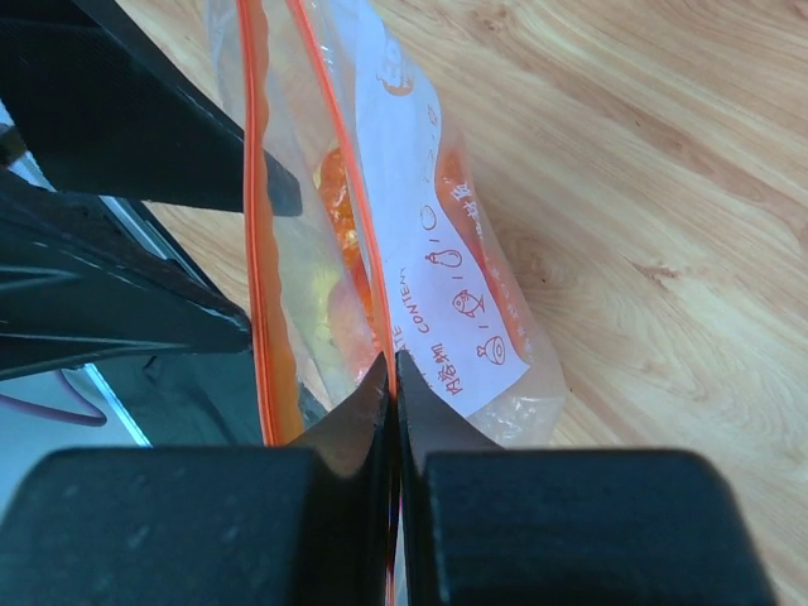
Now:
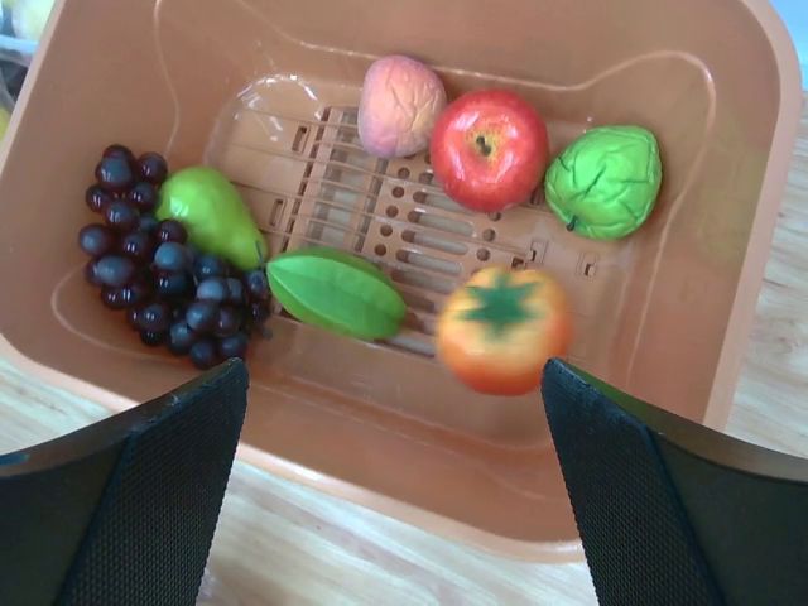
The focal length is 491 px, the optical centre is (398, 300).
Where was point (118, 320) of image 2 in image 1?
out of view
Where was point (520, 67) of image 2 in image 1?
out of view
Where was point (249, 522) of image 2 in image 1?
[539, 105]
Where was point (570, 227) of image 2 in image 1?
out of view
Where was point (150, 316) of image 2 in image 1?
out of view
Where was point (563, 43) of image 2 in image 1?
out of view
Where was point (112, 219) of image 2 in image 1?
out of view
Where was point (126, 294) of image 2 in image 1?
out of view
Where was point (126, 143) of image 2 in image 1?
out of view
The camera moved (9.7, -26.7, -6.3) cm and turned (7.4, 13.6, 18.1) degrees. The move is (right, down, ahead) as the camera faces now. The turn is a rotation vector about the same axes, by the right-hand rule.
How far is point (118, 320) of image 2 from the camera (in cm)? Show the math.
Same point in image 1: out of view, so can't triangulate
Estimated depth ≈ 32.3 cm
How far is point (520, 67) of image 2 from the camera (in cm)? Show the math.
Same point in image 1: out of view, so can't triangulate
Estimated depth ≈ 31.4 cm
